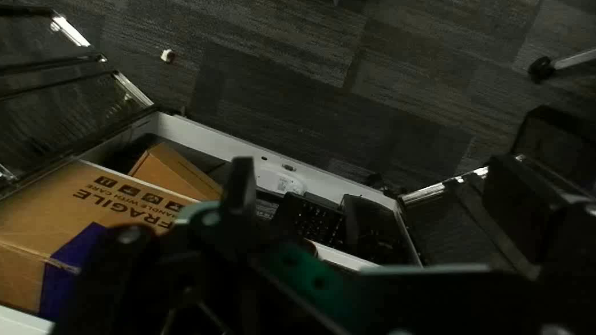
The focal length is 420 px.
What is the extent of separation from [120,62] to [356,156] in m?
1.167

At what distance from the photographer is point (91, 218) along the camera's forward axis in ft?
2.719

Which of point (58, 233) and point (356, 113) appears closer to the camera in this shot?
point (58, 233)

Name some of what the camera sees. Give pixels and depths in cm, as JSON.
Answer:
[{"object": "cardboard box", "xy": [8, 260], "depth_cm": 69.1}]

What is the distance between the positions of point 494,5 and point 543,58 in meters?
0.333

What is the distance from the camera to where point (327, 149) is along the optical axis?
200.0 centimetres

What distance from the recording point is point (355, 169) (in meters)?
2.026

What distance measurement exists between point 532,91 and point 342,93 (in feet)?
2.893

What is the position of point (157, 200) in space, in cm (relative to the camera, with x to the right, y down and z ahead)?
(-32.7, 7.7, 98.8)

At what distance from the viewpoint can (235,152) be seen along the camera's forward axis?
167.9cm

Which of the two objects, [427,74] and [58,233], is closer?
[58,233]

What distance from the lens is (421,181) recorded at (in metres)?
2.039

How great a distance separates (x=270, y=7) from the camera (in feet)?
5.941

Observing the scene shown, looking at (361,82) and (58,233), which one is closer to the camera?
(58,233)

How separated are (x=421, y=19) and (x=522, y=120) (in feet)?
2.212

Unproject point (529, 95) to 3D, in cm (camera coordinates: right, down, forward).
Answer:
(107.7, -33.5, 191.7)

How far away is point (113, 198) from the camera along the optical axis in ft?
3.035

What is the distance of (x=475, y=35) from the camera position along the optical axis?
1.858 m
